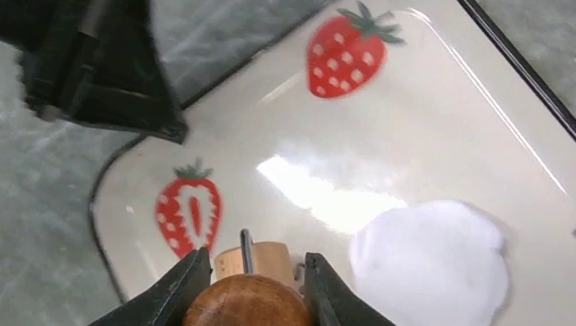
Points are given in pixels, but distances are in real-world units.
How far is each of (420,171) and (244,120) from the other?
0.370 feet

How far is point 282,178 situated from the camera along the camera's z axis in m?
0.300

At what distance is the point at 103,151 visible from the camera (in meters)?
0.346

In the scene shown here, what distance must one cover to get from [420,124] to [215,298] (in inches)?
8.29

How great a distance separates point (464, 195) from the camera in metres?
0.268

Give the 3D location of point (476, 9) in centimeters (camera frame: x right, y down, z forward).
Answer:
(10.3, -8.4, 28.1)

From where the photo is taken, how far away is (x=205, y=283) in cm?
13.4

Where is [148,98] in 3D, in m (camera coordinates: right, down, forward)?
(-0.080, -0.036, 0.284)

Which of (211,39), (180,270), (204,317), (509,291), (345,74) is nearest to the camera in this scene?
(204,317)

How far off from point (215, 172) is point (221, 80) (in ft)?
0.205

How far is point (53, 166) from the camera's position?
1.166 feet

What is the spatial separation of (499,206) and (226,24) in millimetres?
208

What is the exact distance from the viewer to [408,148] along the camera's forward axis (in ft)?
0.929

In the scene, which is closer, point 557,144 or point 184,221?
point 557,144

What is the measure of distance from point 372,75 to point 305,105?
0.044 metres

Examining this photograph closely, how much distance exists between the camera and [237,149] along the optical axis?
12.32 inches

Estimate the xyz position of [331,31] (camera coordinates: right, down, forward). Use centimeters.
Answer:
(2.6, -8.0, 30.9)

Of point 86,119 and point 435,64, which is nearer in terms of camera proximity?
point 86,119

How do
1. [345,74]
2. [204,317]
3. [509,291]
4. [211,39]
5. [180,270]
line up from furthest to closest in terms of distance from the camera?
1. [211,39]
2. [345,74]
3. [509,291]
4. [180,270]
5. [204,317]

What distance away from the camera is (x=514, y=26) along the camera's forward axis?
28.7cm

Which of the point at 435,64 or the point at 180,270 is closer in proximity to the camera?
the point at 180,270

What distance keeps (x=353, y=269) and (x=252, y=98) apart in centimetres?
12.4

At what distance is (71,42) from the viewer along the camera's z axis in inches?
8.90
